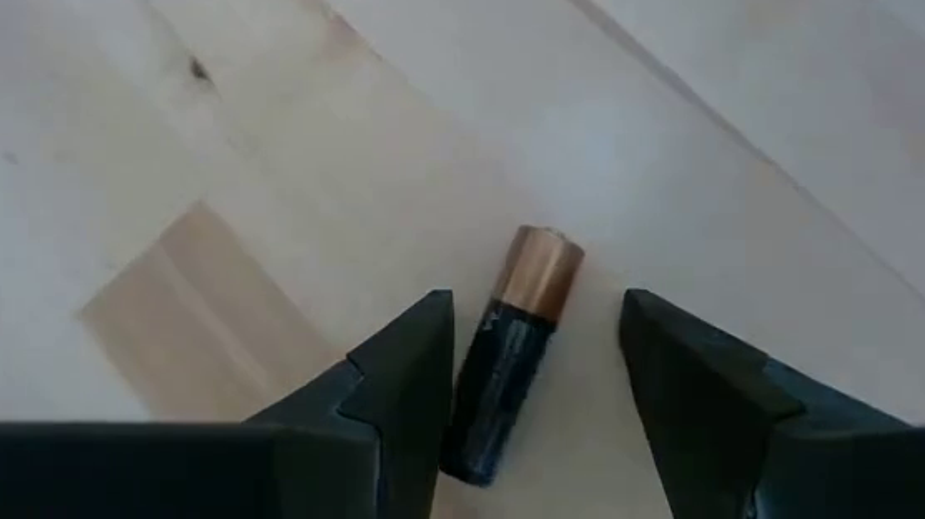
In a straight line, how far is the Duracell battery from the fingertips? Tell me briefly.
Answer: approx 0.6cm
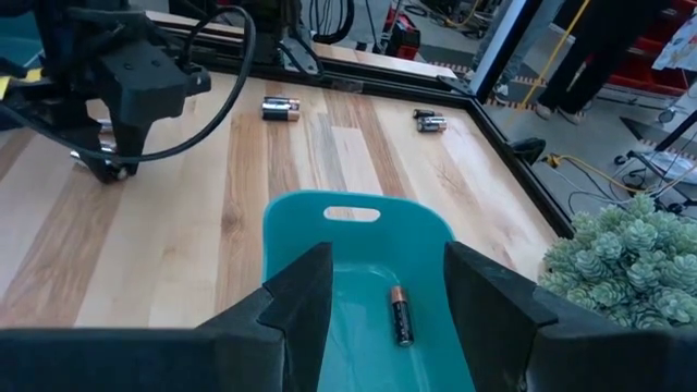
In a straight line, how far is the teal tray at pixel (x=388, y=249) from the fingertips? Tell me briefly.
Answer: approx 21.0cm
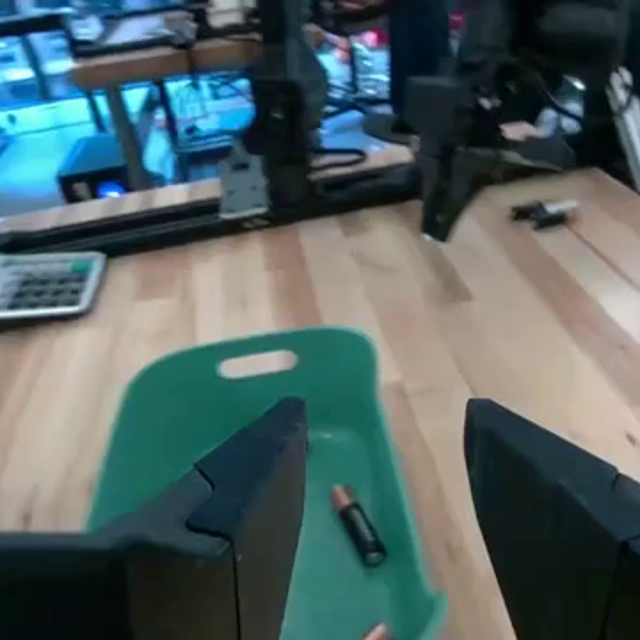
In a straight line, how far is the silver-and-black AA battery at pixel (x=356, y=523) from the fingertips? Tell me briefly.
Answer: approx 22.0cm
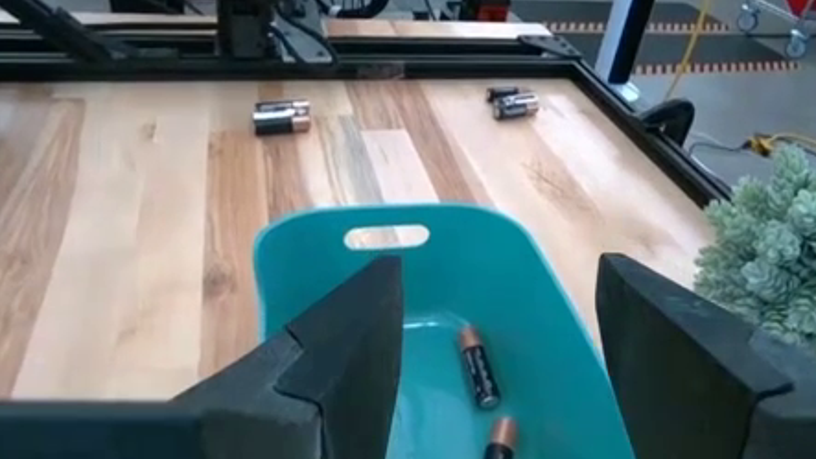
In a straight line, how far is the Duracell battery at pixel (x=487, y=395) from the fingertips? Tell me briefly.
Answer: approx 22.7cm
